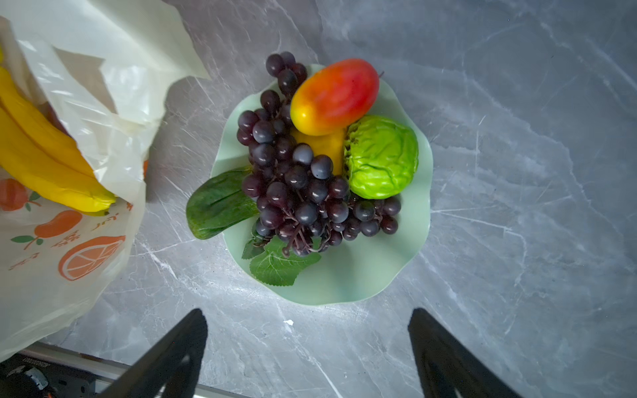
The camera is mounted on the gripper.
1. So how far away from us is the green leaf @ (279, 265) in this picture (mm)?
That's 229 mm.
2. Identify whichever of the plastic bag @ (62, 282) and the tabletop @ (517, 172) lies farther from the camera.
It would be the tabletop.
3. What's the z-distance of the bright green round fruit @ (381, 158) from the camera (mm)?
Approximately 181 mm.
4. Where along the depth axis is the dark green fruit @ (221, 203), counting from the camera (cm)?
20.0 cm or so.
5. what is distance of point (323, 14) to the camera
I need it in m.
Around 0.267 m.
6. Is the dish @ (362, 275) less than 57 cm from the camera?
yes
